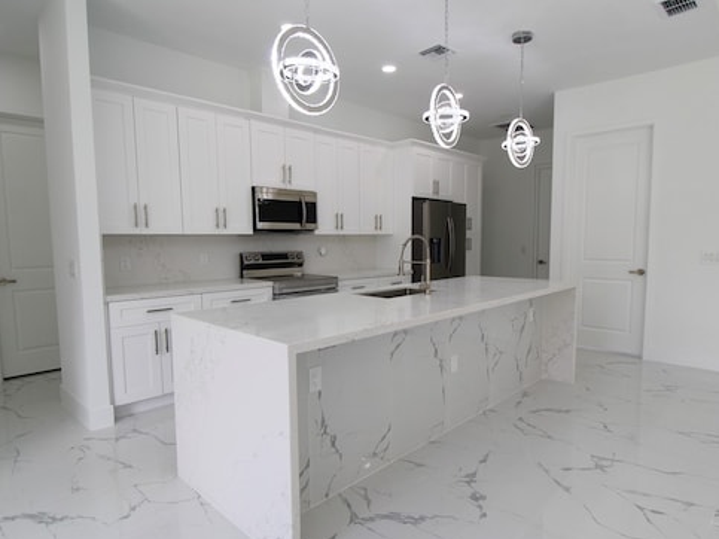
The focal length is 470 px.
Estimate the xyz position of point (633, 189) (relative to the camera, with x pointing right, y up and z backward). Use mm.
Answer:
(2791, 808, -4793)

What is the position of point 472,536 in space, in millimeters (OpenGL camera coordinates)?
(473, -1121, -1925)

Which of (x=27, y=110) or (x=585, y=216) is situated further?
(x=585, y=216)

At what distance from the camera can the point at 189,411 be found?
89.1 inches

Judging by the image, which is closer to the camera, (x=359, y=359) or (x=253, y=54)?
(x=359, y=359)

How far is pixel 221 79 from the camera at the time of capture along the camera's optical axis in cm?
437

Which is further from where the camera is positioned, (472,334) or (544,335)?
(544,335)

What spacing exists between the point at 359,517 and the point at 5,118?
4.45 meters

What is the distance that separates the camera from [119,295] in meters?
3.14

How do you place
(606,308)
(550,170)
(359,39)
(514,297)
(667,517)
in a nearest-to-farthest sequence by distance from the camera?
(667,517) → (514,297) → (359,39) → (606,308) → (550,170)

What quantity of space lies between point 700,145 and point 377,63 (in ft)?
10.0

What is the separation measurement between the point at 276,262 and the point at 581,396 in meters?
2.99

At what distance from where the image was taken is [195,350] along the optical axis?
2158 mm

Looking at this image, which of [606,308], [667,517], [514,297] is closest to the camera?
[667,517]

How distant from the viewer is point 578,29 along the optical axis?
11.8 feet

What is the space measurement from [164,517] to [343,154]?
390 cm

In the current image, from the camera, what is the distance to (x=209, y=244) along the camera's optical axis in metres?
4.34

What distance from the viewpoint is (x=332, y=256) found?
5.48m

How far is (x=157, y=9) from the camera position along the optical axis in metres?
3.29

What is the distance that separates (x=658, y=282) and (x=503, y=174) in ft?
10.8

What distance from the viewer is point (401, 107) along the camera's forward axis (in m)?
5.82

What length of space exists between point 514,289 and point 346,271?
2.53 meters

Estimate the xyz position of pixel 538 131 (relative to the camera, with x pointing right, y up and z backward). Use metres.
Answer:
(2.66, 2.04, -7.01)
